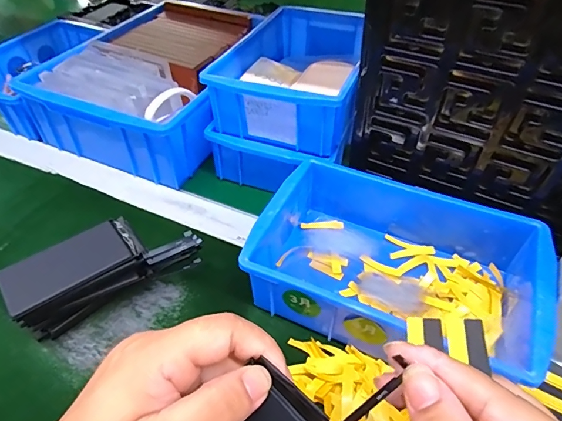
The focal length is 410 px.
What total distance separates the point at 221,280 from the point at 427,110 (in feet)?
0.719

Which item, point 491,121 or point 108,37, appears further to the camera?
point 108,37

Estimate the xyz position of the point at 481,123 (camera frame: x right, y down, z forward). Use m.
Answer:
(0.139, -0.061, 0.287)

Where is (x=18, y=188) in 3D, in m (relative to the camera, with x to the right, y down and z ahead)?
(-0.276, -0.023, 0.418)

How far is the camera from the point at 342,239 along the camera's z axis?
1.214ft

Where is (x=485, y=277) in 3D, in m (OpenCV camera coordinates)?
(0.167, 0.054, 0.337)

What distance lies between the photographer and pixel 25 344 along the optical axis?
11.74 inches

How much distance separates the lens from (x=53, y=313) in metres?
0.280

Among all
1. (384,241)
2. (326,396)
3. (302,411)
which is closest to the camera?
(302,411)

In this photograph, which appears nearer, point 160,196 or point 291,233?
point 291,233

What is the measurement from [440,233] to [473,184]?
51 millimetres

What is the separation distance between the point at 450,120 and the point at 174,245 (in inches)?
8.80

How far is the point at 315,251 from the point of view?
36.3 cm

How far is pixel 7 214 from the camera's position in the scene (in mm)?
390

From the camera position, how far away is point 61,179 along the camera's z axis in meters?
0.430

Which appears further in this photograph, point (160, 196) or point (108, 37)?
point (108, 37)

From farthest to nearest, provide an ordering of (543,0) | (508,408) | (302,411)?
(543,0)
(302,411)
(508,408)

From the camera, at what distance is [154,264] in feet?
1.001

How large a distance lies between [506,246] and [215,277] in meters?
0.242

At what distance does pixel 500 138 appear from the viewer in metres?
0.286

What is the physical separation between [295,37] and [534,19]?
30.6 centimetres

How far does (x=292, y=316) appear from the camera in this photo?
1.046 ft

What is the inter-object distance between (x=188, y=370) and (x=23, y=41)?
58.0cm
